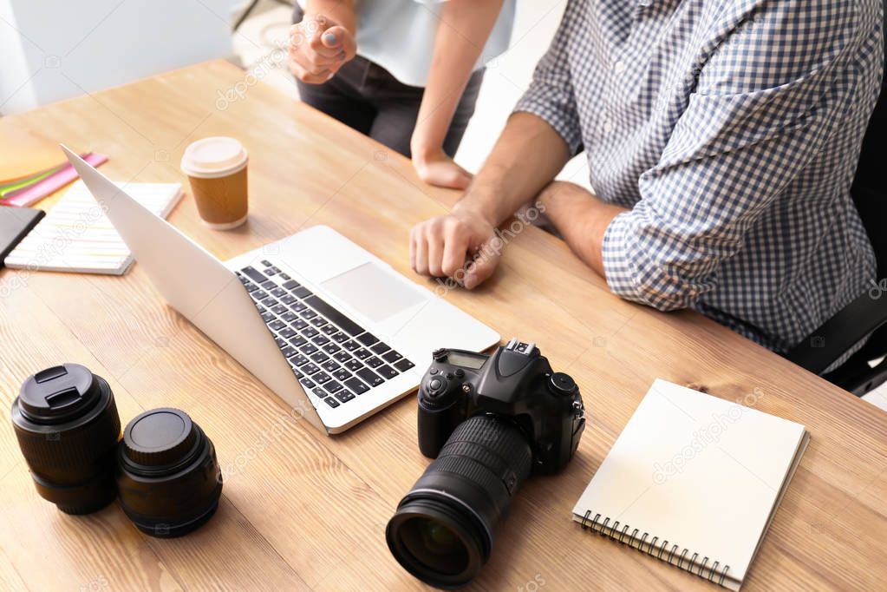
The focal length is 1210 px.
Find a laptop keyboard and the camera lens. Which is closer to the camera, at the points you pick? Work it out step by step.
Laptop keyboard: at (319, 338), depth ≈ 112.2 cm
Camera lens: at (68, 437), depth ≈ 90.2 cm
Depths: 90.2 < 112.2
Closer: camera lens
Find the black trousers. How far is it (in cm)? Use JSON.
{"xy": [383, 103], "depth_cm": 173.4}
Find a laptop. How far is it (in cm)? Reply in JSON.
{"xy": [300, 309], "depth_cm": 116.3}
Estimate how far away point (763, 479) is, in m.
1.00
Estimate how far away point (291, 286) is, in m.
1.20
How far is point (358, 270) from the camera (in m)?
1.23
